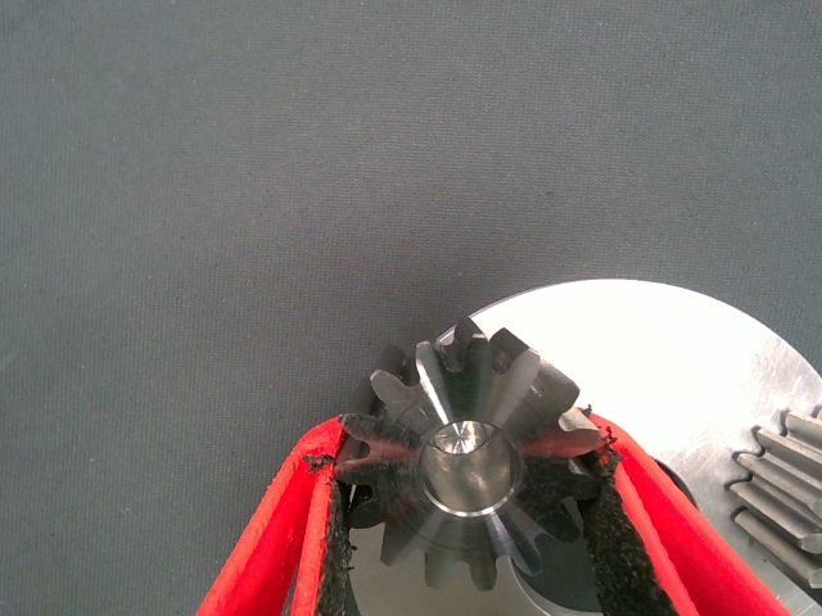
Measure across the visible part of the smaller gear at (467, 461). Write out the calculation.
Actual size: about 3.8 cm
Edges: (383, 538), (564, 374)
Size in pixels = sqrt((564 - 383)^2 + (538 - 374)^2) = 244 px
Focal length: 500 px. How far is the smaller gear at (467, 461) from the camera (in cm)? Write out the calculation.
Depth = focal length * actual size / size in pixels = 500 * 3.8 / 244 = 7.8 cm
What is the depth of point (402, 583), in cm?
13.3
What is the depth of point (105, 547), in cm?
14.3
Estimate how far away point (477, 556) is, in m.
0.075
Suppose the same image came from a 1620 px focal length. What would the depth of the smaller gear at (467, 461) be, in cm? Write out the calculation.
Depth = focal length * actual size / size in pixels = 1620 * 3.8 / 244 = 25.2 cm
